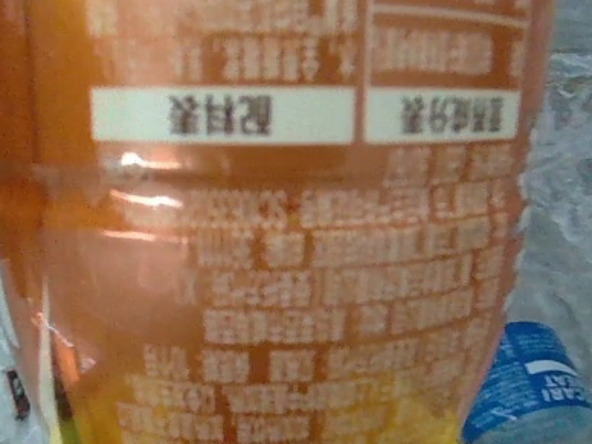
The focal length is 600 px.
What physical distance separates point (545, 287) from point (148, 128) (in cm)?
36.4

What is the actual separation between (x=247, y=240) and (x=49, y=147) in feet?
0.068

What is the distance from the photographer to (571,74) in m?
0.451

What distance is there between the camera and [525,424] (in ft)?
0.918

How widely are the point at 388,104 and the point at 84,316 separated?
0.033 metres

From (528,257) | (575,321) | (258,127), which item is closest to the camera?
(258,127)

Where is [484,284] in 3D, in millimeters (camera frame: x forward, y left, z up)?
(63, -19, -6)

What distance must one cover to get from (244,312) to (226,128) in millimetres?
16

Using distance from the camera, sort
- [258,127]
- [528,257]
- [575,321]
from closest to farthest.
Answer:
[258,127], [575,321], [528,257]

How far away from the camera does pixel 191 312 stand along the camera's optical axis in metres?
0.051

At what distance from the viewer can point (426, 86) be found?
0.054 metres

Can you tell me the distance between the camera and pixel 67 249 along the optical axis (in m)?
0.053

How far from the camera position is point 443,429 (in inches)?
2.51

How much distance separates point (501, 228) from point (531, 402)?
0.810 ft

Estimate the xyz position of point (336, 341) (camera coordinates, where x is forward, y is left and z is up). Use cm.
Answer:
(5.3, -0.3, -1.1)

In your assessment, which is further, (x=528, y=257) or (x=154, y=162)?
(x=528, y=257)

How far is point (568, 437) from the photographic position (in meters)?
0.297

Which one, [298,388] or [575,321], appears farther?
[575,321]

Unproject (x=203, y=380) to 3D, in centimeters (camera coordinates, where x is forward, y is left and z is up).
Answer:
(5.1, 0.8, -1.4)

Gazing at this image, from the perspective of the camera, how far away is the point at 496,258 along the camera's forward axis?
0.208 ft

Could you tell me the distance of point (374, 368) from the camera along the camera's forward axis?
0.055 meters

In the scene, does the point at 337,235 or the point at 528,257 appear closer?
the point at 337,235

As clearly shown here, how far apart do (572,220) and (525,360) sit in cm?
13.3
